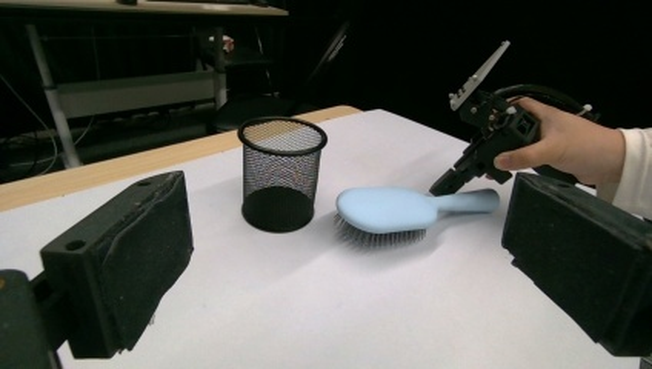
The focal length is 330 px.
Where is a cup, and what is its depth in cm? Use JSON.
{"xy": [283, 142], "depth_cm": 38.2}
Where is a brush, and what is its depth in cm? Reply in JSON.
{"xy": [386, 216], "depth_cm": 33.6}
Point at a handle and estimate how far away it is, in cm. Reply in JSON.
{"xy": [480, 200], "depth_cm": 41.7}
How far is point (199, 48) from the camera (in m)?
2.096
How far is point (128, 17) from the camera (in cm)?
99.1
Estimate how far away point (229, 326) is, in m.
0.258
